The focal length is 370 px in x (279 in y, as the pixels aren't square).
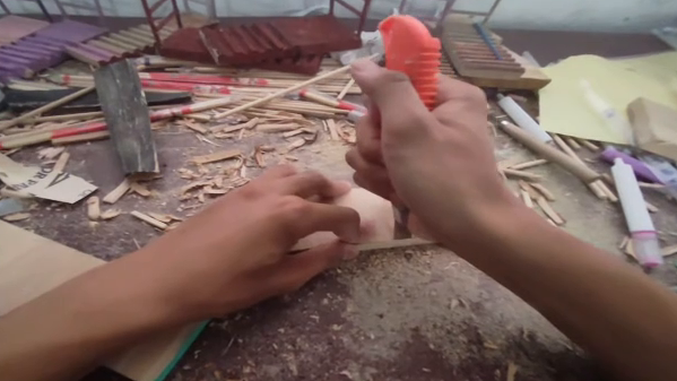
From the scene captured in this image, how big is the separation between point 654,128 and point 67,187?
0.492 m

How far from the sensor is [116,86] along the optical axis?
0.306 metres

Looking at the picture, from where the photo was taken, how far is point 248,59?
1.200 ft

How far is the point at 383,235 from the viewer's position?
0.245 metres

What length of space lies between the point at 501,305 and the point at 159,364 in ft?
0.662

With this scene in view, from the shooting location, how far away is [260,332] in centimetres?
20.1

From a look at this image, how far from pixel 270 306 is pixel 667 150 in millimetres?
374

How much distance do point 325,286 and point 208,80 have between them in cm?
29.3

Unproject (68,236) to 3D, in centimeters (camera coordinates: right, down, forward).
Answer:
(-18.0, 4.1, 22.7)

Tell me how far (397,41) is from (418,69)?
23mm

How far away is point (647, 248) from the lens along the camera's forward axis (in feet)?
0.914

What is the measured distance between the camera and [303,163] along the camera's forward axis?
310 millimetres

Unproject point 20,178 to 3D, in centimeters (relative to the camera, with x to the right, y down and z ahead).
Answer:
(-23.6, -1.2, 25.1)

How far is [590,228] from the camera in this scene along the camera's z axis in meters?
0.297

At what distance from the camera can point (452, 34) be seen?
455mm

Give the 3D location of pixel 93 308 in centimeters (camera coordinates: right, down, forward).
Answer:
(-9.9, 6.3, 13.6)

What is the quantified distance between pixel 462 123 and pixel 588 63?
399 millimetres

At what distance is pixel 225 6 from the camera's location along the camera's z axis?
503 mm
